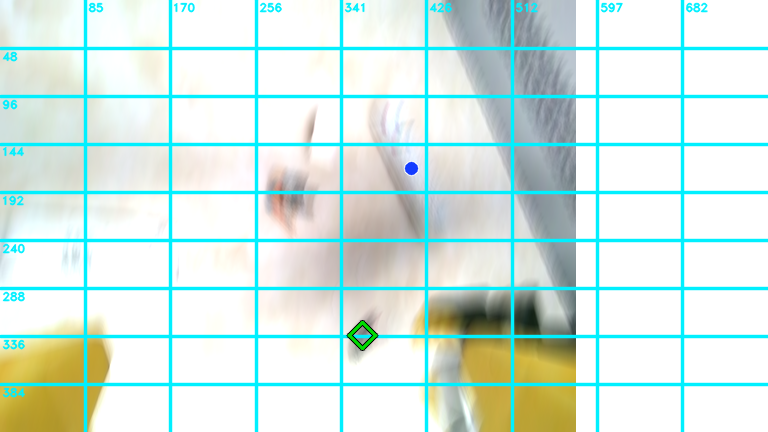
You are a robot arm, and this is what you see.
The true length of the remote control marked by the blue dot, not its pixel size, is 18.5 cm.
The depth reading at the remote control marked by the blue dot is 48.5 cm.
